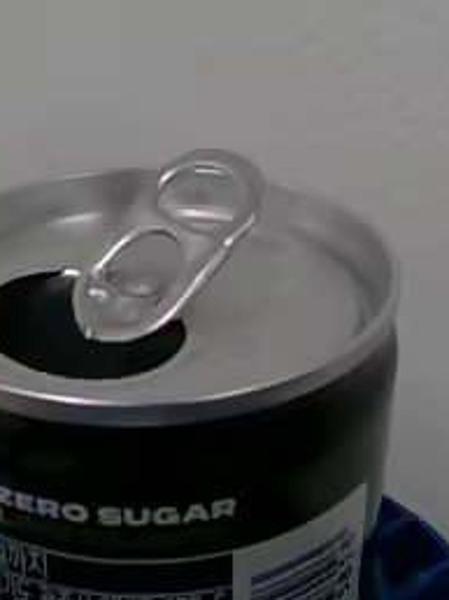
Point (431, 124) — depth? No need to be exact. Approximately 22 cm.
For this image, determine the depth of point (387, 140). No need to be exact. Estimated at 22 cm.
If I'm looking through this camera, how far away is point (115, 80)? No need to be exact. Close to 22 cm.
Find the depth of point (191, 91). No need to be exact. 22 cm, roughly.
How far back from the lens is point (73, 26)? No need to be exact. The depth is 22 cm.
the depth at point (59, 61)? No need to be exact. It's about 22 cm away.
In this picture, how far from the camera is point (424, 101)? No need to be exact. Looks like 22 cm.
